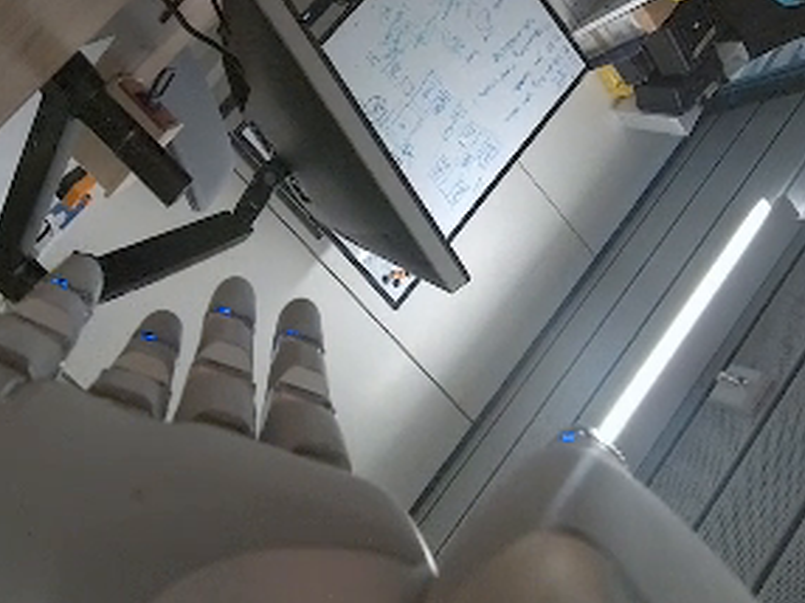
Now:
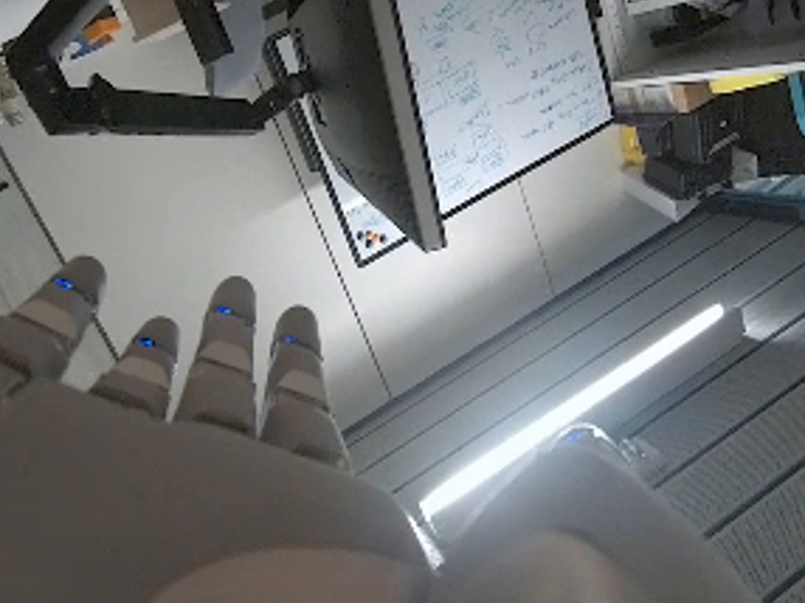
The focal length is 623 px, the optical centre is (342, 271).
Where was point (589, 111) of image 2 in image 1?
[561, 69]
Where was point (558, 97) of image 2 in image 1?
[526, 68]
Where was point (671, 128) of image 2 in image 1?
[647, 50]
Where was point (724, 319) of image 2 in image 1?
[774, 212]
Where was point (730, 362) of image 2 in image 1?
[796, 252]
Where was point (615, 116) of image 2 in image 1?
[588, 63]
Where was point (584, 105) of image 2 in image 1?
[554, 66]
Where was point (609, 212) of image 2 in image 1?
[617, 153]
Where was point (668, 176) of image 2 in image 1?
[662, 95]
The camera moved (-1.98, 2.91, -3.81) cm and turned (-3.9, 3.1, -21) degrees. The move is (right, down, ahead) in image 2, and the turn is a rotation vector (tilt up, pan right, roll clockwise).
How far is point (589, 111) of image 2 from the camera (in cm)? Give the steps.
Match in image 1: (561, 69)
Lens distortion: small, but non-square pixels can throw off triangulation
Estimated depth ≈ 257.0 cm
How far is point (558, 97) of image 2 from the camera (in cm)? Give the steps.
Match in image 1: (526, 68)
Lens distortion: small, but non-square pixels can throw off triangulation
Estimated depth ≈ 251.3 cm
